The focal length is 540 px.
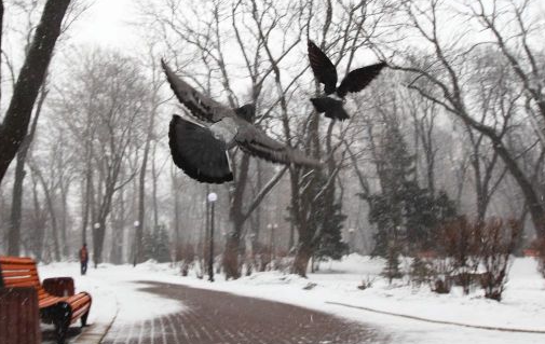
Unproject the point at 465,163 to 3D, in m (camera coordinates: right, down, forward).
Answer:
(15.25, -0.68, 42.26)

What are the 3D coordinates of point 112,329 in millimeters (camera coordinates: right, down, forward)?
(-2519, 2485, 8402)

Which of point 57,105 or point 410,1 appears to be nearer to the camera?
point 410,1

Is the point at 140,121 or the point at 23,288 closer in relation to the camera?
the point at 140,121

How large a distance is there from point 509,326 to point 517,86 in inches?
971

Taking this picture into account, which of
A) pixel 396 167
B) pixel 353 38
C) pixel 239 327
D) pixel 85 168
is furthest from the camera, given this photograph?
pixel 85 168

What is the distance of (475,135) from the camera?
38.5 m

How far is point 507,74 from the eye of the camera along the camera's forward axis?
1073 inches

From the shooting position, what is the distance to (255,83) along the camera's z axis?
6.37 feet

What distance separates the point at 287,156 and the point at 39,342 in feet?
18.1

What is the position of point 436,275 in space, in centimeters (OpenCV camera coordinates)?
(397, 250, 1285)

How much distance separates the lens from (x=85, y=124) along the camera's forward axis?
36220mm

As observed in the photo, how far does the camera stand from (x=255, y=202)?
49.9 ft

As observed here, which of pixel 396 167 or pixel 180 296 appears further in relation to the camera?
pixel 396 167

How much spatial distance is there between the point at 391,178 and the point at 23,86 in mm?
26503

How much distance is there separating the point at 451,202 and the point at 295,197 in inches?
643

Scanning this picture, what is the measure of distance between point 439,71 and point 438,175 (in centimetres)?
5499

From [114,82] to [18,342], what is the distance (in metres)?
3.71

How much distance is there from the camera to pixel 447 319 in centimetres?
948

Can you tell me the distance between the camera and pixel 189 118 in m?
1.26

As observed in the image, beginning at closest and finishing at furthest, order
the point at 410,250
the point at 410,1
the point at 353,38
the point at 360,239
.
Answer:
the point at 353,38
the point at 410,250
the point at 410,1
the point at 360,239

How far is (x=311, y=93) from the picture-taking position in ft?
5.40

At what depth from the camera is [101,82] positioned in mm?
4156
